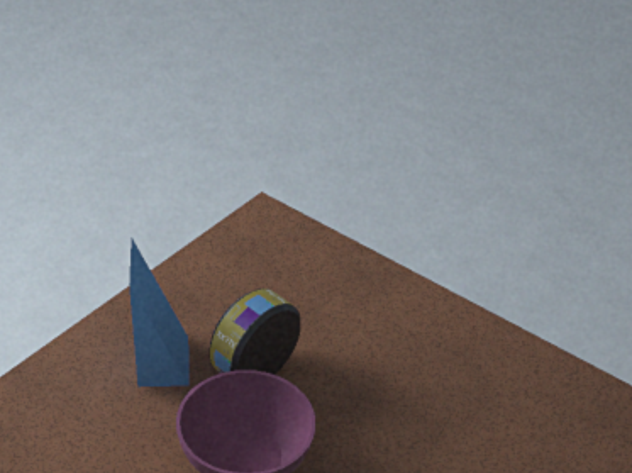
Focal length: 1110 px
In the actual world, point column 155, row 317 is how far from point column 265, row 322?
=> Roughly 9 centimetres
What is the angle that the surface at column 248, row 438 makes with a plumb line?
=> Roughly 87 degrees
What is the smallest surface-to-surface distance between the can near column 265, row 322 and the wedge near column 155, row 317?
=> Roughly 3 centimetres
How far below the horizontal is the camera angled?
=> Roughly 39 degrees
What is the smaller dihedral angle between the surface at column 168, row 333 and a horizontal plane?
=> Roughly 70 degrees
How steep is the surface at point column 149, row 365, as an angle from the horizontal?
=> Roughly 90 degrees
